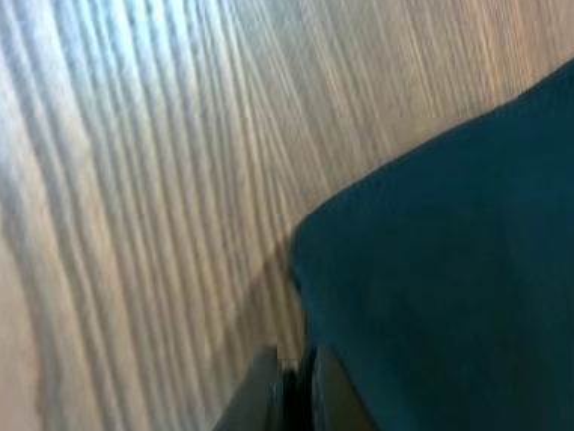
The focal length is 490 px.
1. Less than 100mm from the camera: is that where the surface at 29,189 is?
no
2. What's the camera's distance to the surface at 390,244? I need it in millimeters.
Close to 239mm.
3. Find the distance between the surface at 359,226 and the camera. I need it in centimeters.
About 23.4cm from the camera.
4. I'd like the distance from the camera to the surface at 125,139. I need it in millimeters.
Depth: 201mm.
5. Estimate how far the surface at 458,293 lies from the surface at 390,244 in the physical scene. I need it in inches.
Somewhere around 1.9in.
